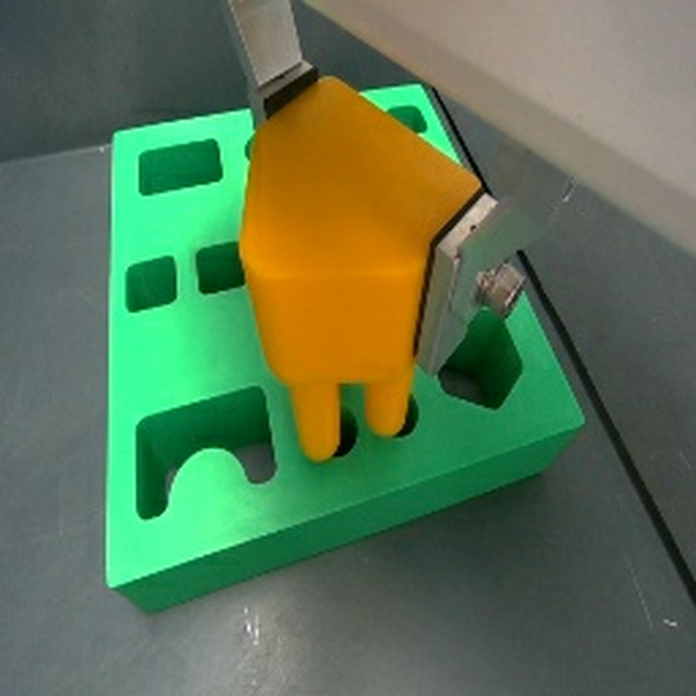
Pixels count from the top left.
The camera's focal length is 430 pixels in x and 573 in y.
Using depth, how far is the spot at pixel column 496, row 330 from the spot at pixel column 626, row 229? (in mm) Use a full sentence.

The distance separating the spot at pixel column 496, row 330 and the spot at pixel column 626, row 229 is roughly 113 millimetres.

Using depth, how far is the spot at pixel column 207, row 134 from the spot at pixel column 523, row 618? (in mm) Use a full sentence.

The distance separating the spot at pixel column 207, row 134 and the spot at pixel column 523, row 618 is roughly 297 millimetres.

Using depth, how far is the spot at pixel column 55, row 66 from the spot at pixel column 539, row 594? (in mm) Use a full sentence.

The distance separating the spot at pixel column 55, row 66 and the spot at pixel column 539, row 594 is roughly 423 millimetres.

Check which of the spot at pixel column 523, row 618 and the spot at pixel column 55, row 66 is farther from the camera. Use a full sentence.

Of the spot at pixel column 523, row 618 and the spot at pixel column 55, row 66, the camera is farther from the spot at pixel column 55, row 66.

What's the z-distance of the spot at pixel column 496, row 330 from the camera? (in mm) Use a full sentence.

The range from the camera to the spot at pixel column 496, row 330 is 246 millimetres.

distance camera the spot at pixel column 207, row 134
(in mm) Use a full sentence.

The camera sees the spot at pixel column 207, row 134 at a depth of 294 millimetres.

